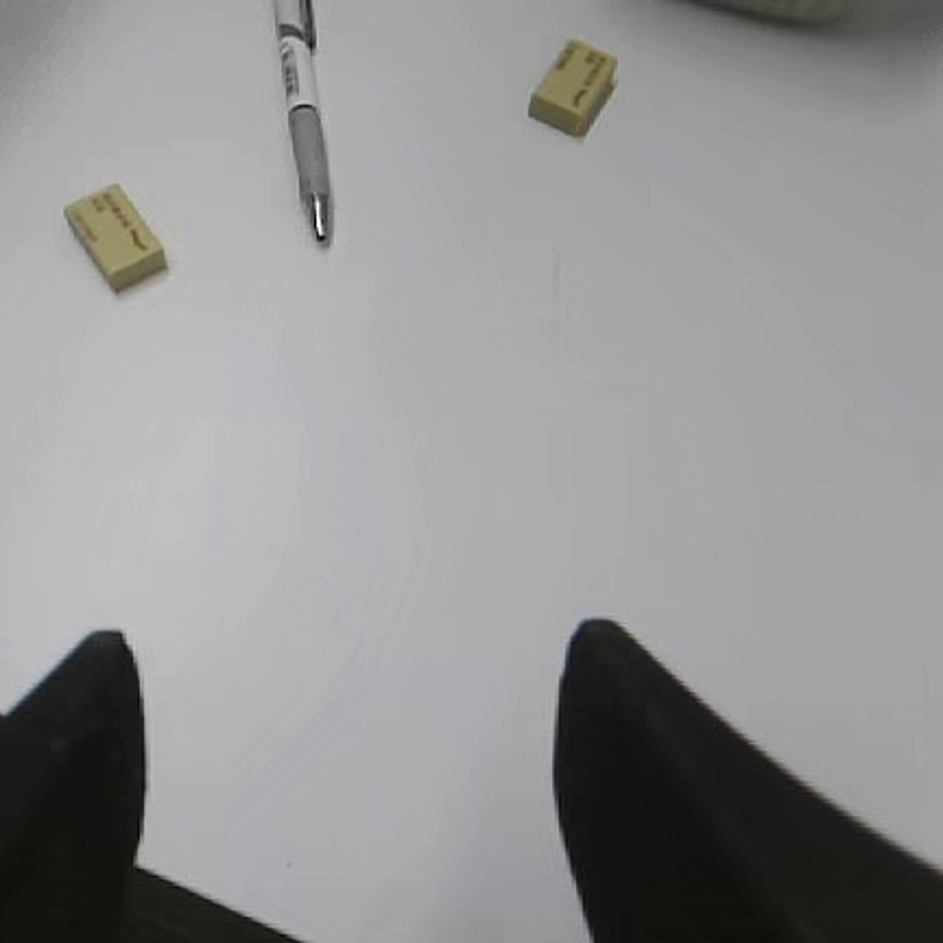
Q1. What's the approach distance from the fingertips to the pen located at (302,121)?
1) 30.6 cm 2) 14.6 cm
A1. 1

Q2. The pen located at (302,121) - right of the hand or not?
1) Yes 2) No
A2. 2

